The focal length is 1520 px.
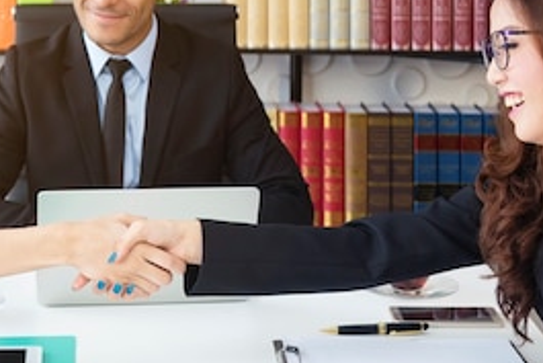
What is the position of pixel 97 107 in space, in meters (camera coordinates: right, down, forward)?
(-0.35, -0.15, 3.00)

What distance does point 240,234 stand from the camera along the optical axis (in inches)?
79.8

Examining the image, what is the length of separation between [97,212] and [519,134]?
574 millimetres

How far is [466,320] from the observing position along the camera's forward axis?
6.88ft

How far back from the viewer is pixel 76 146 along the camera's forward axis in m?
2.99

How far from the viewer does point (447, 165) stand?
3818 millimetres

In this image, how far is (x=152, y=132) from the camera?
3.03 metres

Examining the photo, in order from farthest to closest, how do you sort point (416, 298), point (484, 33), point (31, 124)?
point (484, 33)
point (31, 124)
point (416, 298)

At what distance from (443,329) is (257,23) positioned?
1814 mm

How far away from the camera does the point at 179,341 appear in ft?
6.48

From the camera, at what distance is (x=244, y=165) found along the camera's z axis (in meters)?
3.07

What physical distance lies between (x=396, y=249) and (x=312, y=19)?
5.77ft

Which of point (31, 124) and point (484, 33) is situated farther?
point (484, 33)

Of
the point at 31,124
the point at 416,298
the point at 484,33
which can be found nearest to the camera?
the point at 416,298

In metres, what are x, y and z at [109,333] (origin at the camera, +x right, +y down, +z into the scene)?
(-0.22, 0.20, 2.01)

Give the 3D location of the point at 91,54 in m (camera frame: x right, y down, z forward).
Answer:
(-0.36, -0.25, 3.02)

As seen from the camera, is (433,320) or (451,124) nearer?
(433,320)

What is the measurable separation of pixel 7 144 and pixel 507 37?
135 cm

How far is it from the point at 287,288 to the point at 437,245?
0.23 meters

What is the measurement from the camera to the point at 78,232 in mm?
1960

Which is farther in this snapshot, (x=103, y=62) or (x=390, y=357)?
(x=103, y=62)

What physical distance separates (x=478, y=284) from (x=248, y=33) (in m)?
1.45

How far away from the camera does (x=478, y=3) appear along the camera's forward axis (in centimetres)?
382
